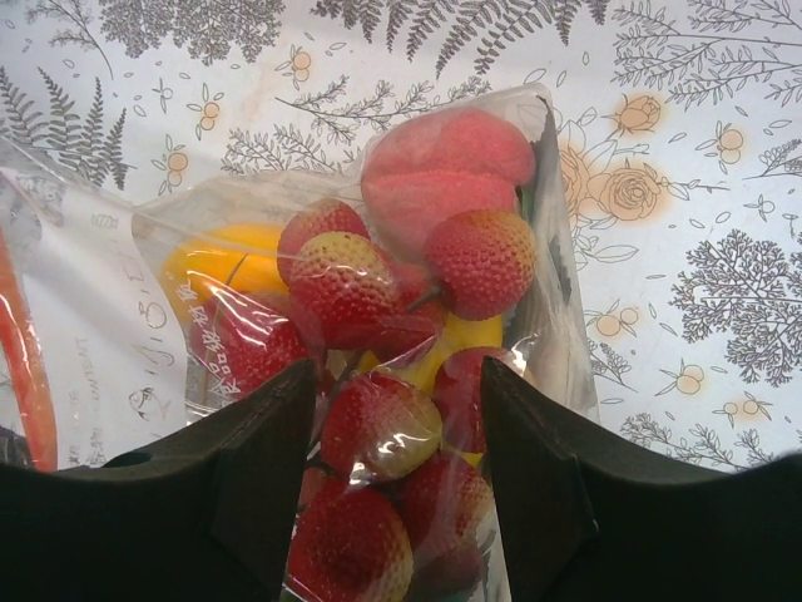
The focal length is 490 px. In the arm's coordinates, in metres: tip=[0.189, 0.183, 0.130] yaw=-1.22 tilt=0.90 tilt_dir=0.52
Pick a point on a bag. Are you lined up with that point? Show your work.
Bag: at (416, 264)
Where the gripper would land, going straight down: (396, 369)
Error right in the picture ≈ 0.005 m
Error up in the picture ≈ 0.033 m
Picture right, in the arm's axes = (cos(yaw), sin(yaw)) = (cos(-1.22), sin(-1.22)) = (0.344, -0.939)
Picture up, in the arm's axes = (-sin(yaw), cos(yaw)) = (0.939, 0.344)
Move = error right · picture right + error up · picture up = 0.005 · (0.344, -0.939) + 0.033 · (0.939, 0.344) = (0.033, 0.007) m
Goal = tip + move = (0.189, 0.183) + (0.033, 0.007) = (0.222, 0.190) m
Length of the move = √(0.033² + 0.007²) = 0.034 m
Lined up (within 0.02 m)? 0.034 ≥ 0.02, so no
